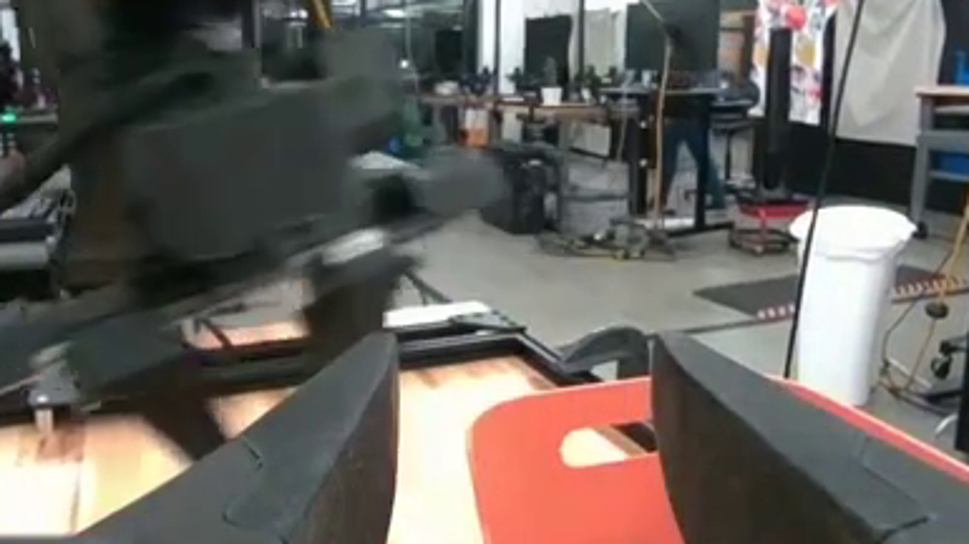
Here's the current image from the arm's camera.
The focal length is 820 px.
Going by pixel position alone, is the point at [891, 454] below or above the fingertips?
Below

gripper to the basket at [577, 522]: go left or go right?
Right

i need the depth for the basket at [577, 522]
41.8cm

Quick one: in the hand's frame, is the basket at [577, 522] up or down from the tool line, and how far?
Down: 23.5cm

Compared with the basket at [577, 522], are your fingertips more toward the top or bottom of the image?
Top

